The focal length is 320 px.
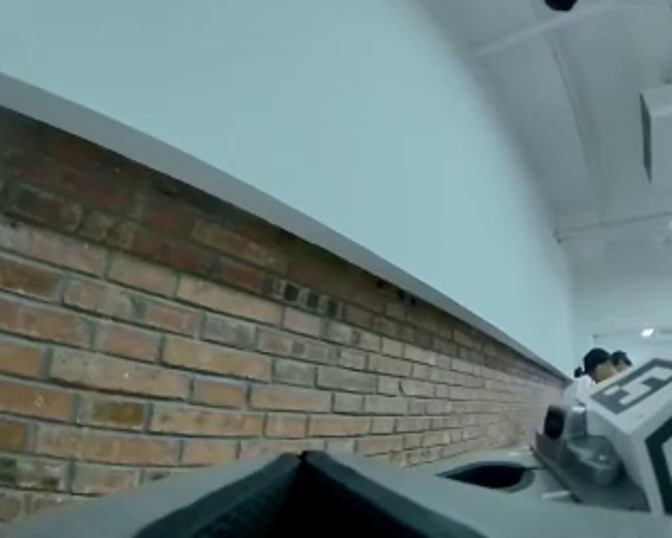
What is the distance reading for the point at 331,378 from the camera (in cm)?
77.2

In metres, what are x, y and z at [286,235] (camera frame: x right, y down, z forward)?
(-0.112, -0.077, 0.734)

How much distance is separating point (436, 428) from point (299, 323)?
0.790 metres

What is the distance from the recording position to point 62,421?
14.01 inches

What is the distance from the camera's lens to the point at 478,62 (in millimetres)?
1940

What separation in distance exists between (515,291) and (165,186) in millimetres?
1694

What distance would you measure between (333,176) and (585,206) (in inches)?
152.87

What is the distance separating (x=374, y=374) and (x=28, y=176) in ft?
3.002

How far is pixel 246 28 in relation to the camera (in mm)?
543

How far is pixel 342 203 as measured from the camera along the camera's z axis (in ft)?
2.193

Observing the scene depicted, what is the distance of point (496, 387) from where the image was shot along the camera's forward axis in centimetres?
167.6

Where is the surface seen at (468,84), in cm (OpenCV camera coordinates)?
(72.3, -100.5, 160.0)

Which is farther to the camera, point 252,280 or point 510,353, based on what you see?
point 510,353

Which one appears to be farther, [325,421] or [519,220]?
[519,220]

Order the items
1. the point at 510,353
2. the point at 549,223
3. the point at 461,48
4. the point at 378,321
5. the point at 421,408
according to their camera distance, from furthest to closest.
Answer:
the point at 549,223, the point at 510,353, the point at 461,48, the point at 421,408, the point at 378,321

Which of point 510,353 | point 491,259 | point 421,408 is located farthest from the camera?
point 510,353

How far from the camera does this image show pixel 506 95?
224.9 cm

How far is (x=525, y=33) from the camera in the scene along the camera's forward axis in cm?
164.7

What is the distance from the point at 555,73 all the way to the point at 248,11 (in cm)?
242.1

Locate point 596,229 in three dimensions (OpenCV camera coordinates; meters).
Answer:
(2.964, -0.501, 3.195)

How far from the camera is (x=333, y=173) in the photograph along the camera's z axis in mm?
663

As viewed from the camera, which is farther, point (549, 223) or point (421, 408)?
point (549, 223)

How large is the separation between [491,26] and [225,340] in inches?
92.66
